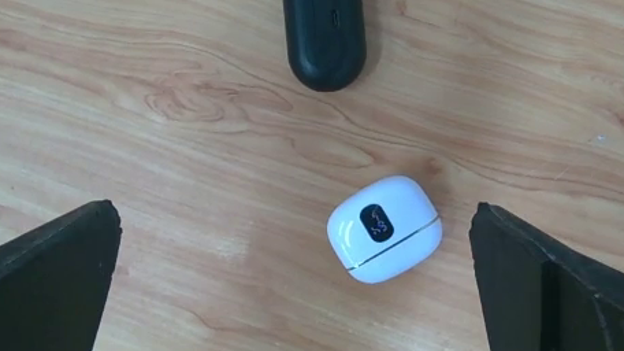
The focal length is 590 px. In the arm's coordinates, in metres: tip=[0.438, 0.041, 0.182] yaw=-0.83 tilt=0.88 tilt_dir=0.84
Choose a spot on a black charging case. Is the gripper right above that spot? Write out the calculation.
Black charging case: at (325, 23)
Going straight down, the gripper lands at: (341, 180)
Offset right in the image ≈ -0.006 m
Offset up in the image ≈ 0.078 m
Image right, in the arm's axes = (cos(yaw), sin(yaw)) = (cos(-0.83), sin(-0.83)) = (0.675, -0.738)
Image up, in the arm's axes = (-sin(yaw), cos(yaw)) = (0.738, 0.675)
Move = offset right × image right + offset up × image up = -0.006 × (0.675, -0.738) + 0.078 × (0.738, 0.675) = (0.054, 0.057) m
New position = tip + move = (0.438, 0.041) + (0.054, 0.057) = (0.492, 0.098) m
Length of the move = √(0.054² + 0.057²) = 0.079 m
Lined up (within 0.02 m)? 0.079 ≥ 0.02, so no
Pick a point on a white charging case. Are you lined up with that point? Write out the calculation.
White charging case: at (385, 228)
Going straight down, the gripper lands at: (341, 180)
Offset right in the image ≈ 0.023 m
Offset up in the image ≈ -0.021 m
Image right, in the arm's axes = (cos(yaw), sin(yaw)) = (cos(-0.83), sin(-0.83)) = (0.675, -0.738)
Image up, in the arm's axes = (-sin(yaw), cos(yaw)) = (0.738, 0.675)
Move = offset right × image right + offset up × image up = 0.023 × (0.675, -0.738) + (-0.021) × (0.738, 0.675) = (0.000, -0.031) m
New position = tip + move = (0.438, 0.041) + (0.000, -0.031) = (0.438, 0.010) m
Length of the move = √(0.000² + (-0.031)²) = 0.031 m
Lined up (within 0.02 m)? 0.031 ≥ 0.02, so no
